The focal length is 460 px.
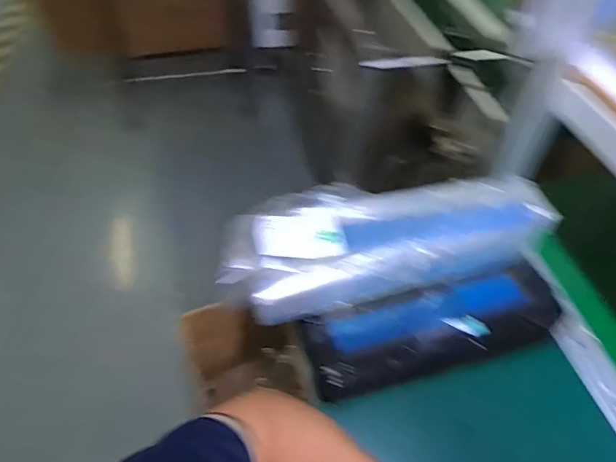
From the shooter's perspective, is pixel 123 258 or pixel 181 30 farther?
pixel 123 258

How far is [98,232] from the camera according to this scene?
2058 millimetres

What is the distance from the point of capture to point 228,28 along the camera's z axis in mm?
1832

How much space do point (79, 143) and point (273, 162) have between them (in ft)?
2.815

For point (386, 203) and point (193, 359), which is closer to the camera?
point (386, 203)

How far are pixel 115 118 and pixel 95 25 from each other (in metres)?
0.360

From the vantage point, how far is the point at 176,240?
2242 millimetres

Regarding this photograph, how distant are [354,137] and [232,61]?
94.7 cm

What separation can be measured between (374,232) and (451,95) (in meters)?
0.407

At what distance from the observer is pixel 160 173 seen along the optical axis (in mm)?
2080

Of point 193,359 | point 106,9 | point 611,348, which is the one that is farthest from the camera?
point 106,9

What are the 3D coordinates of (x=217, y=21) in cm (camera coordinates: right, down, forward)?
(-34.9, -81.5, 179.7)

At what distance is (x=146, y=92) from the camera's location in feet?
5.838

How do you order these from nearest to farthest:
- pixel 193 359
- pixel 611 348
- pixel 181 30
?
pixel 611 348 → pixel 193 359 → pixel 181 30

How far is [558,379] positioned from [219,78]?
1764 millimetres

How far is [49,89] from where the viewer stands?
5.256 ft

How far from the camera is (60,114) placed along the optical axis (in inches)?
65.53

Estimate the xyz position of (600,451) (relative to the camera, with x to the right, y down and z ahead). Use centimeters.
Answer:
(30.8, 23.3, 46.9)

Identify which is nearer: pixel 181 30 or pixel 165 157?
pixel 181 30

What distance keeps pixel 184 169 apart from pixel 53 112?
0.602 m

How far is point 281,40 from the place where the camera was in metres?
1.905

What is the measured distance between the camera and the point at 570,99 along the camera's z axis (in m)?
0.476

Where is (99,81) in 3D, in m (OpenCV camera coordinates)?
(-0.730, -0.526, 1.643)
